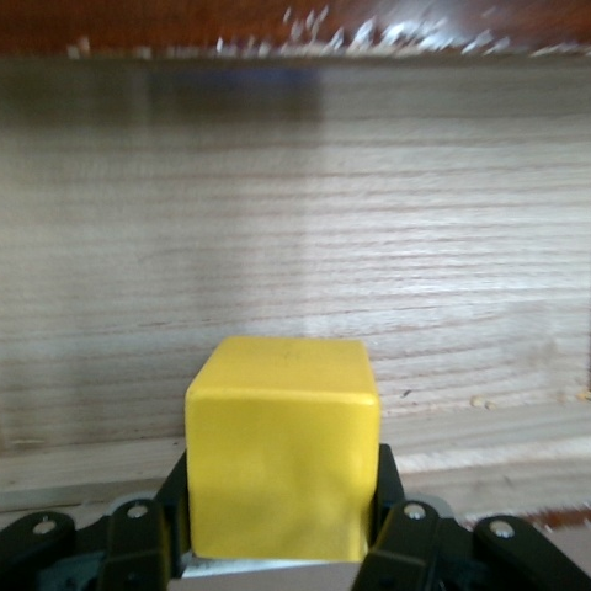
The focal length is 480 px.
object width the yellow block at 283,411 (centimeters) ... 4.8
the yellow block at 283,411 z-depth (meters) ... 0.119
